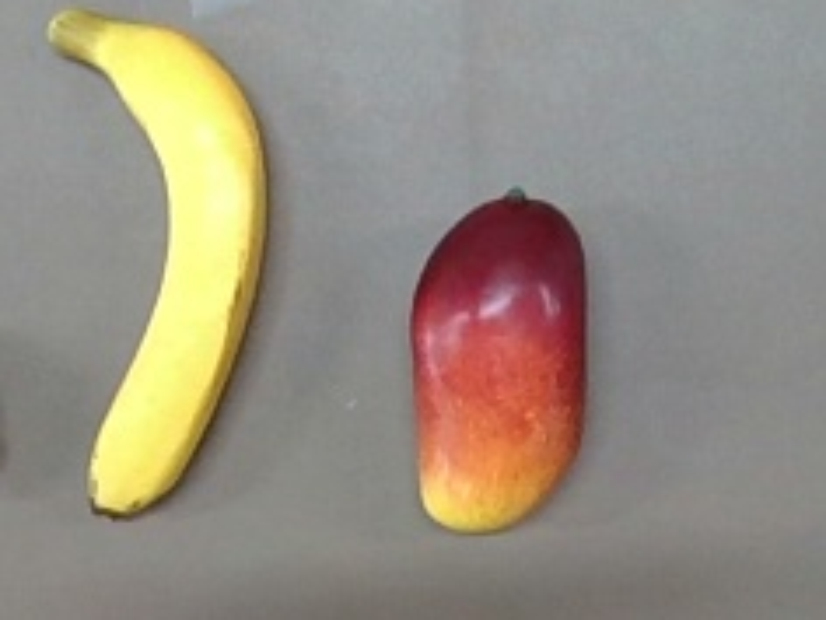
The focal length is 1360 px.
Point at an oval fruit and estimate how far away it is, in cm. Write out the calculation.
Location: (502, 302)
Opposite edges: (498, 201), (498, 527)
Apparent span = 527 - 201 = 326 px
Real span ≈ 11.6 cm
Distance = focal length × real span / apparent span = 1360 × 11.6 / 326 = 48.4 cm
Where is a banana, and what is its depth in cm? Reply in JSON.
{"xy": [173, 89], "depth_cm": 49.0}
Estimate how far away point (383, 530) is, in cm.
54.0
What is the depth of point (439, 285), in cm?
47.7
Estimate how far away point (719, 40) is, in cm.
49.6
